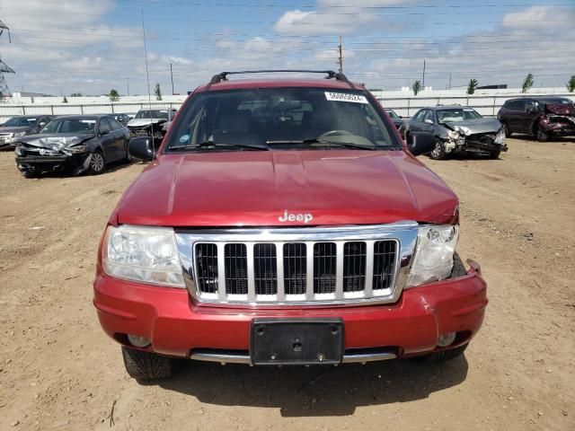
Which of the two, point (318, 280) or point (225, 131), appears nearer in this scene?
point (318, 280)

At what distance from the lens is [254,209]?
6.93 feet

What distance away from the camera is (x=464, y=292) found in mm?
2232

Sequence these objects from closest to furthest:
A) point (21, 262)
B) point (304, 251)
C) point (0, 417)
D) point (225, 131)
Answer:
point (304, 251) < point (0, 417) < point (225, 131) < point (21, 262)

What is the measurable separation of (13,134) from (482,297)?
67.4ft

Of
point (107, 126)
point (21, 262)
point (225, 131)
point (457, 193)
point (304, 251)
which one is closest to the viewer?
point (304, 251)

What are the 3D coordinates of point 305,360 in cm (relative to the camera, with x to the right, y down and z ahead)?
(8, 67, 209)

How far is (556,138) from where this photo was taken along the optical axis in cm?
1836

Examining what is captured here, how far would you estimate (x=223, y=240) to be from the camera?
2078 millimetres

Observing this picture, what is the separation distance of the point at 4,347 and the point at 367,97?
3.34m

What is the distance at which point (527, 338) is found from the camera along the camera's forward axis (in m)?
3.25

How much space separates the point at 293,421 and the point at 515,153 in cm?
1481

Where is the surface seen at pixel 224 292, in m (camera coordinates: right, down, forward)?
(-0.30, 0.36, 2.12)

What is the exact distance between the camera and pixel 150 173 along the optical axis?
2.78m

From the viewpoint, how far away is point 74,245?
560 centimetres

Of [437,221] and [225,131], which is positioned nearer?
[437,221]

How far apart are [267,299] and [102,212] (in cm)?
601

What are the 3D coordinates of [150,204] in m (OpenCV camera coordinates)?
(-0.69, -0.06, 2.27)

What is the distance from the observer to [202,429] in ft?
7.75

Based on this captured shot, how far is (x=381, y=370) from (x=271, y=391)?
0.71m

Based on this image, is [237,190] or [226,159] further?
[226,159]

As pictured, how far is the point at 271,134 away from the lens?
11.0ft

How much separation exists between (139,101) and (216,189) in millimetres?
44253
